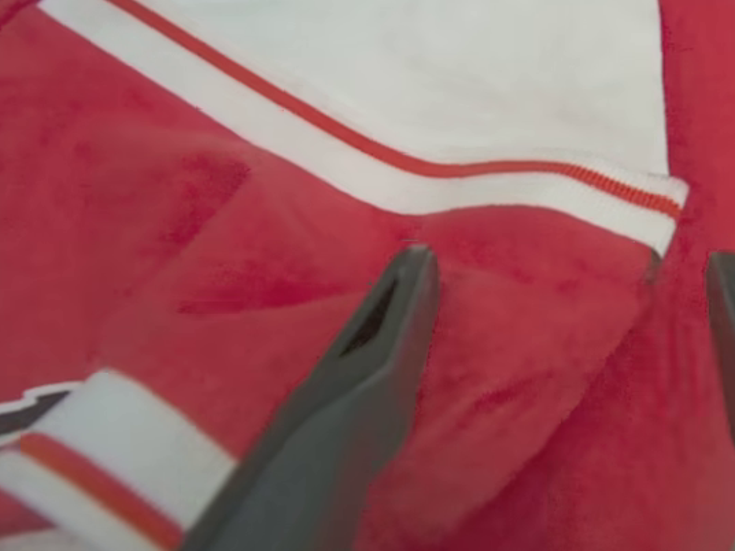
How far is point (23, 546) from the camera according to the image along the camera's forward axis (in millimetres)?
111

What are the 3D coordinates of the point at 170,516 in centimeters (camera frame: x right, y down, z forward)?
(-2.4, 3.1, 9.9)

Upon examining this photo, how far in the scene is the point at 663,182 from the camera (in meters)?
0.112

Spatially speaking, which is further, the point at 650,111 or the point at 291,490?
the point at 650,111

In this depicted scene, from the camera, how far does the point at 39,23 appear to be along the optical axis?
0.567 ft

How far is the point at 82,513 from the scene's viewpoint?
0.100 metres

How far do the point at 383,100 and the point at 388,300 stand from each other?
6.8 cm

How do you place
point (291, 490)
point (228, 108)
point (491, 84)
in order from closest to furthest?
1. point (291, 490)
2. point (491, 84)
3. point (228, 108)

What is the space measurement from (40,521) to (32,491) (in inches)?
0.41

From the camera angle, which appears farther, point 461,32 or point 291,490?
point 461,32

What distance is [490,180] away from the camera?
0.132 m

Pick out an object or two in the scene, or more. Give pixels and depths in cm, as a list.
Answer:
- garment [81, 167]: 16.4 cm

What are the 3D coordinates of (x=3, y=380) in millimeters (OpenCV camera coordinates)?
(-70, 20, 156)

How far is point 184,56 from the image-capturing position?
0.168m

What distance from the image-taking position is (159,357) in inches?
4.30

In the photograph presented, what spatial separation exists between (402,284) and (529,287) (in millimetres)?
28

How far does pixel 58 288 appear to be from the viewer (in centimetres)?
15.8

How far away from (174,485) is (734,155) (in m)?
0.119
